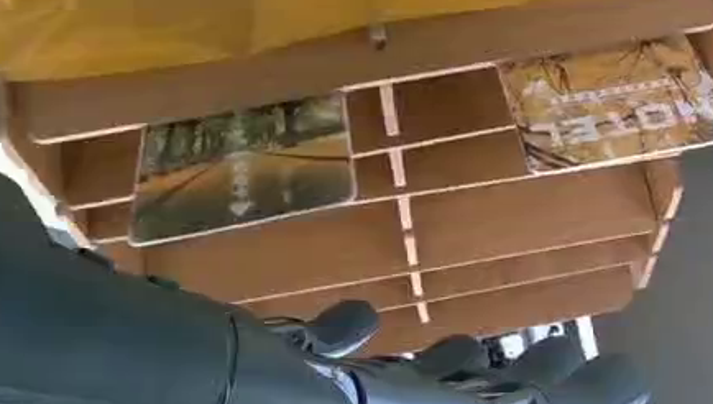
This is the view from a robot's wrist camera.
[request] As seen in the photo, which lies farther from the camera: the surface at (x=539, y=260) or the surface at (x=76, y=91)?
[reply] the surface at (x=539, y=260)
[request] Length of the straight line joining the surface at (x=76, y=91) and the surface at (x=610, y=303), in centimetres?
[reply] 23.6 cm
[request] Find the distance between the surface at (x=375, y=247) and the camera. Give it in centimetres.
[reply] 29.3 cm
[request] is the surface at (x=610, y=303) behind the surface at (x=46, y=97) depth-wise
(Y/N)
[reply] Y
